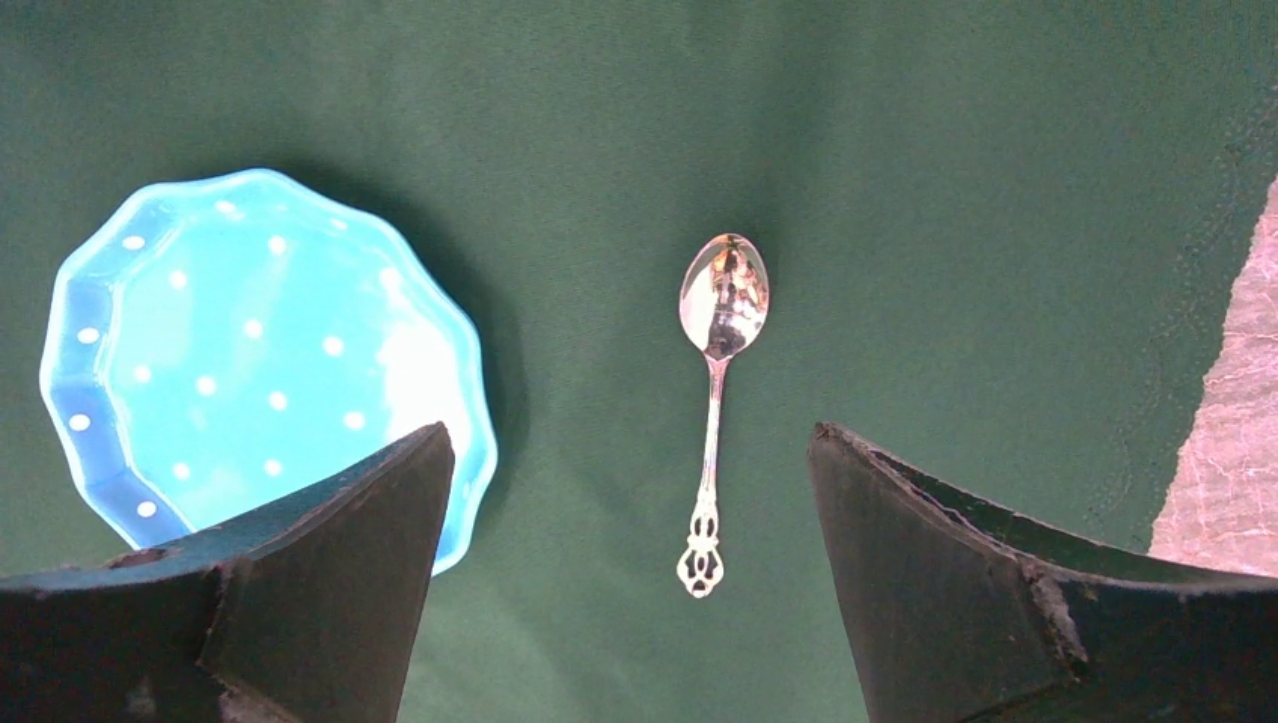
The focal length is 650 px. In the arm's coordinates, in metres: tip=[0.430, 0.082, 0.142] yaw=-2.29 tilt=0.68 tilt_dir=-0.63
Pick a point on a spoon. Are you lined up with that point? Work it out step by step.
Spoon: at (725, 279)
Spot straight below the gripper: (652, 342)
Offset right in the image ≈ 0.027 m
Offset up in the image ≈ 0.028 m
Image right, in the arm's axes = (cos(yaw), sin(yaw)) = (cos(-2.29), sin(-2.29)) = (-0.659, -0.752)
Image up, in the arm's axes = (-sin(yaw), cos(yaw)) = (0.752, -0.659)
Move = offset right * image right + offset up * image up = 0.027 * (-0.659, -0.752) + 0.028 * (0.752, -0.659) = (0.003, -0.039) m
New position = tip + move = (0.430, 0.082) + (0.003, -0.039) = (0.433, 0.043) m
Distance to move = sqrt(0.003^2 + (-0.039)^2) = 0.039 m
Lined up (within 0.02 m)? 0.039 >= 0.02, so no
